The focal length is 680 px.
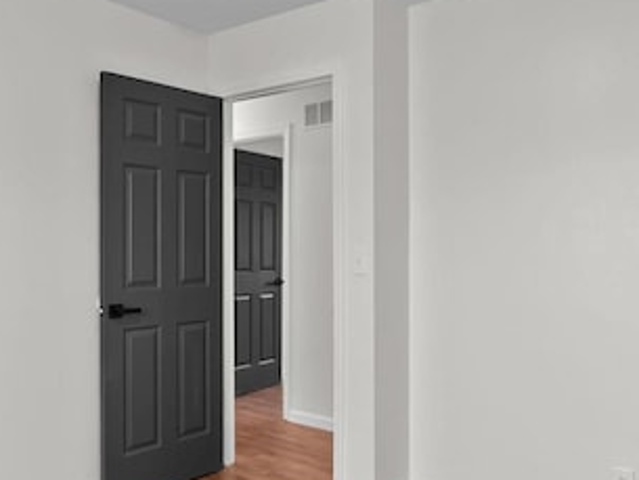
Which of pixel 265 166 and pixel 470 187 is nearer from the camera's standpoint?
pixel 470 187

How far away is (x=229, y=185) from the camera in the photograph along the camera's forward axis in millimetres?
3810

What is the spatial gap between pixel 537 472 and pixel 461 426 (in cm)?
38

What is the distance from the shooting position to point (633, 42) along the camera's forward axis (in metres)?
2.87

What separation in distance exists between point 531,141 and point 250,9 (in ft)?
4.89

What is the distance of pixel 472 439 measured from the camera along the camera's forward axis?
3276 millimetres

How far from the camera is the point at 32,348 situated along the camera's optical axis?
2911 millimetres

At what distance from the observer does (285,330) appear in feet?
16.4

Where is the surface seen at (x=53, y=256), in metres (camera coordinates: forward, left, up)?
(3.00, 1.21, -0.08)

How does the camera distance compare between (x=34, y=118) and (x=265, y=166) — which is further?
(x=265, y=166)

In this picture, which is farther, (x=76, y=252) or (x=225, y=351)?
(x=225, y=351)

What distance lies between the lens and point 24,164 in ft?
9.46

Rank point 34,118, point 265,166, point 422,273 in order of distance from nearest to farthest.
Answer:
point 34,118 < point 422,273 < point 265,166

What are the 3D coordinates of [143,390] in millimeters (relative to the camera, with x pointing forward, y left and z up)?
(3303, 878, -748)

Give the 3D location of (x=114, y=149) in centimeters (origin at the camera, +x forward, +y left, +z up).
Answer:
(316, 98, 43)

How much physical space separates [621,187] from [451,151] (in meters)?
0.77

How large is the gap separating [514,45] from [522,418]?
1.67 metres

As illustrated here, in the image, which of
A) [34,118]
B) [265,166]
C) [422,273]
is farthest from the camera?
[265,166]

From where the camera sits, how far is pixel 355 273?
3.25 metres

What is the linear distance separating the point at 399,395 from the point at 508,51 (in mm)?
1682

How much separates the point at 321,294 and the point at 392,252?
64.0 inches

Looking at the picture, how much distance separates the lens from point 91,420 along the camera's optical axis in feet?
10.4

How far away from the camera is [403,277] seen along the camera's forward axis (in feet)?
11.2
